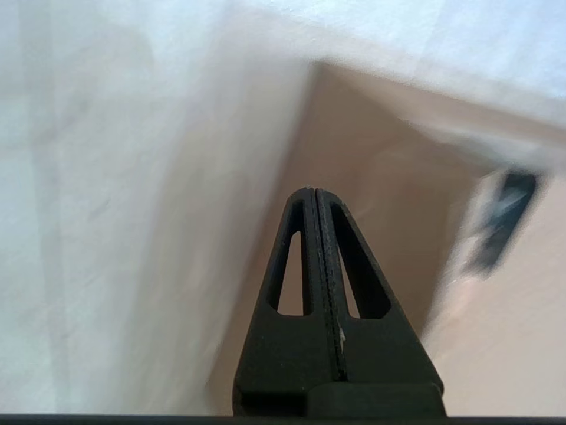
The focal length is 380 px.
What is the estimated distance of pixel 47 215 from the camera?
20.3 centimetres

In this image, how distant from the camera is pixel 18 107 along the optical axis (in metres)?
0.168

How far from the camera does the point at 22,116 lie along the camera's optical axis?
171mm

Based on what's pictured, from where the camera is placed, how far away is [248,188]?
23.6 cm

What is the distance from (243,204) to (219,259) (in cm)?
4.6

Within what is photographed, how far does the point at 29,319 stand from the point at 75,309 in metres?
0.027

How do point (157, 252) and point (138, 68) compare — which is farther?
point (157, 252)

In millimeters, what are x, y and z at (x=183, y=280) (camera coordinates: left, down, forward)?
(69, 47, 263)

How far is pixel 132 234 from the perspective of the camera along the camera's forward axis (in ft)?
0.750

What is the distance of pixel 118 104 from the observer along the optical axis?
0.182m

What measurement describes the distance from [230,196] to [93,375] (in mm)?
185

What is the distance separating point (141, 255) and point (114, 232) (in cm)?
2.4

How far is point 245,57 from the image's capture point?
7.42 inches

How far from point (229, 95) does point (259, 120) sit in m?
0.022

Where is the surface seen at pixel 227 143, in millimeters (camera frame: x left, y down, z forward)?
(31, -38, 214)

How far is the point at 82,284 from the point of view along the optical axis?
0.239 meters

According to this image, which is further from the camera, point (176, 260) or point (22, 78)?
point (176, 260)

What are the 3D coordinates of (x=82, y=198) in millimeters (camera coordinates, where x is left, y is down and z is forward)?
(107, -7, 204)

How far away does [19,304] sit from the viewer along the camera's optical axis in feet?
0.758

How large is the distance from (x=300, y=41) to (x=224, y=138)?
63 millimetres

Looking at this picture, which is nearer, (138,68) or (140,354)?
(138,68)
